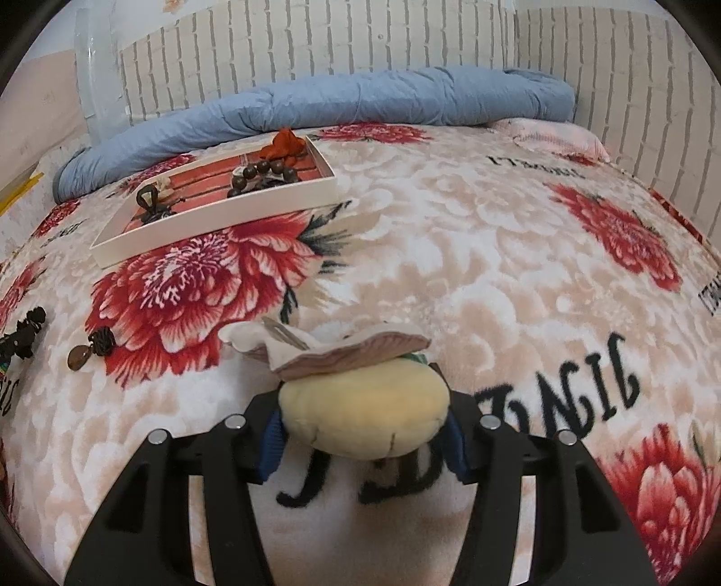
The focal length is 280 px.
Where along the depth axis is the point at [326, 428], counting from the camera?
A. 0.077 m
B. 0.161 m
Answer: A
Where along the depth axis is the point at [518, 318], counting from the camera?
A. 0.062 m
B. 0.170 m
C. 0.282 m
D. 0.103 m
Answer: B
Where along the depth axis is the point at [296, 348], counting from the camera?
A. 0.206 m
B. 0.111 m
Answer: B
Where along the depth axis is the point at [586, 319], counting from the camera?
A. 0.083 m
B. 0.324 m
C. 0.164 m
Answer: C
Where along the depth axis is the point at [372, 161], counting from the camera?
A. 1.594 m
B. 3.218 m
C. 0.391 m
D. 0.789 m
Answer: C
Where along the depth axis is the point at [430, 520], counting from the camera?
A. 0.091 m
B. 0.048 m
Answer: A
